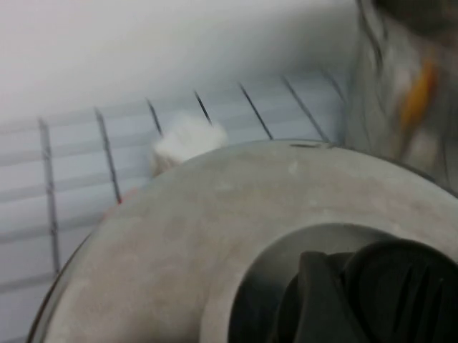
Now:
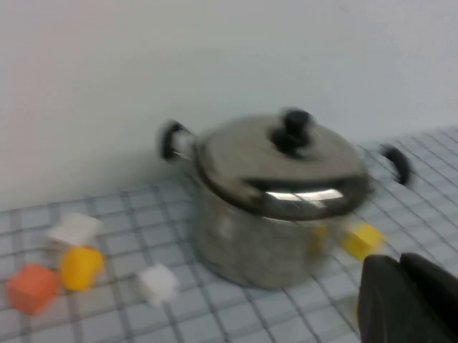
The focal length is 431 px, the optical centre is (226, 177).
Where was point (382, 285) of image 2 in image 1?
on the gripper
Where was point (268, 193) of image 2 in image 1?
out of view
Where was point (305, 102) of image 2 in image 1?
out of view
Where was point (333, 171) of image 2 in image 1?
out of view
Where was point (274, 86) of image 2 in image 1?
out of view
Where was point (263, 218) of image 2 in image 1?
out of view
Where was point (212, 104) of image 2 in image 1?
out of view
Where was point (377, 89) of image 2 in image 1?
out of view
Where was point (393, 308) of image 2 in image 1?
on the gripper
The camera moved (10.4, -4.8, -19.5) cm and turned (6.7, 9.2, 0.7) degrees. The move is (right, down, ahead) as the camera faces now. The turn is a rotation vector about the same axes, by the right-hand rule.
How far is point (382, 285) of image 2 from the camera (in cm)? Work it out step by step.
Match in image 1: it moves with the camera, so can't triangulate
Depth ≈ 9.4 cm
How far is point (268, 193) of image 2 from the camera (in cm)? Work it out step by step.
Match in image 1: out of view, so can't triangulate
Depth ≈ 45.2 cm
